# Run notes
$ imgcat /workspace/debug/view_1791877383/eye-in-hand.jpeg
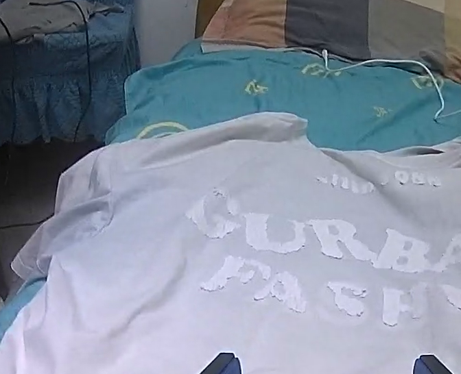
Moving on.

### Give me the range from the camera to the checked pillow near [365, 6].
Around 98.5 centimetres.

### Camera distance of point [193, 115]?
Around 65.1 centimetres.

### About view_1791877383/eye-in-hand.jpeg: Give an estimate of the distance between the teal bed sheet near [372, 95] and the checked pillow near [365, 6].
Around 31.7 centimetres.

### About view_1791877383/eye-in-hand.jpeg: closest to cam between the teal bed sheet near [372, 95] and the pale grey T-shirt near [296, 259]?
The pale grey T-shirt.

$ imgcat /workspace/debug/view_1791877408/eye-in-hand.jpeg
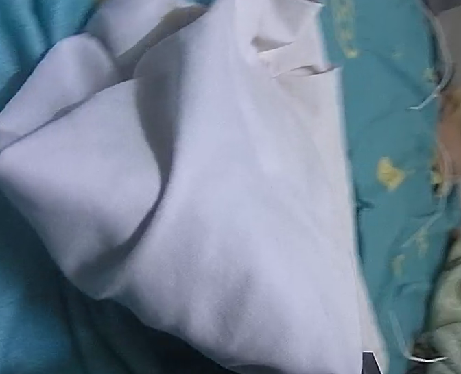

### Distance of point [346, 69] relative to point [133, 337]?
Around 37.7 centimetres.

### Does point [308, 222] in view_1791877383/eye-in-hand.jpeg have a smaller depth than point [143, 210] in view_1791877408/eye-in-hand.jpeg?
No.

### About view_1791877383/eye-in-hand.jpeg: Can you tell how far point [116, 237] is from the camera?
Around 39.4 centimetres.

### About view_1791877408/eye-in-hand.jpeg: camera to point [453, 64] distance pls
Around 90.6 centimetres.

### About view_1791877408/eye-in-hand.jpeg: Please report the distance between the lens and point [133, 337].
Around 16.4 centimetres.

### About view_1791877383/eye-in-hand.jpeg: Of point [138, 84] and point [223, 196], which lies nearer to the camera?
Point [223, 196].

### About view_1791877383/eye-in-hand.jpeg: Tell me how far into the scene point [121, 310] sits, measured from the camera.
Around 31.8 centimetres.

